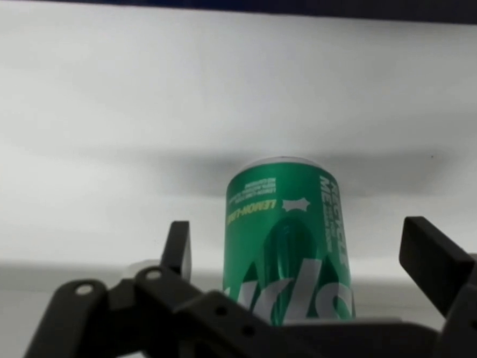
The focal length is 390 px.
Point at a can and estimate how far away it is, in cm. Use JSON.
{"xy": [283, 231], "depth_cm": 17.4}
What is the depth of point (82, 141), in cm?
18.3
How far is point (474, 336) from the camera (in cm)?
7.9
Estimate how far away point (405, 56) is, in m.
0.139
